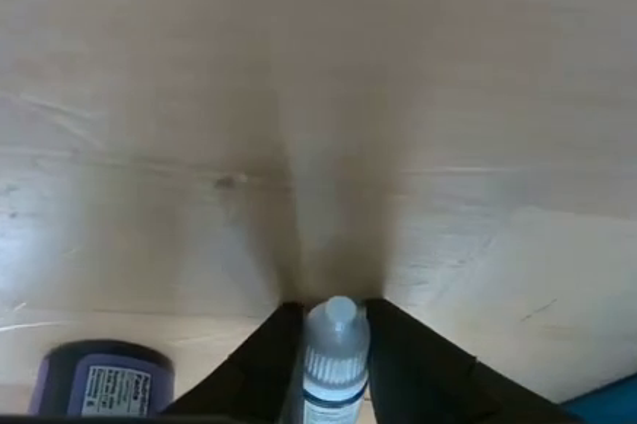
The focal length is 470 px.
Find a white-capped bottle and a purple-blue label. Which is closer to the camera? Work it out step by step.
White-capped bottle: at (337, 324), depth ~ 9.2 cm
Purple-blue label: at (123, 386), depth ~ 11.6 cm
Comparison: 9.2 < 11.6
Closer to the camera: white-capped bottle
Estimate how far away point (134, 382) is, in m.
0.12
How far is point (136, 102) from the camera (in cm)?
6.3
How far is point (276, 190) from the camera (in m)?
0.07
